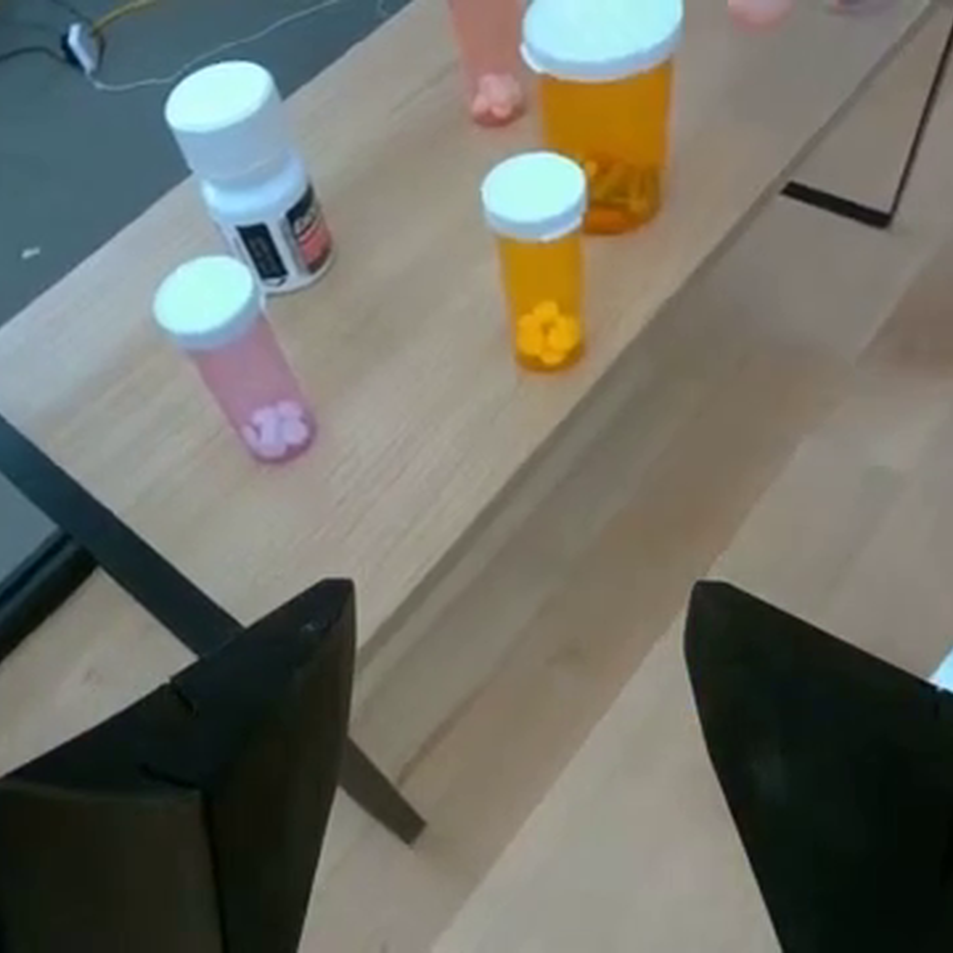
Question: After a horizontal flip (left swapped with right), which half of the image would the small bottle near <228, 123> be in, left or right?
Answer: right

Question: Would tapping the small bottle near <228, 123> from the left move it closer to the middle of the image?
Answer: yes

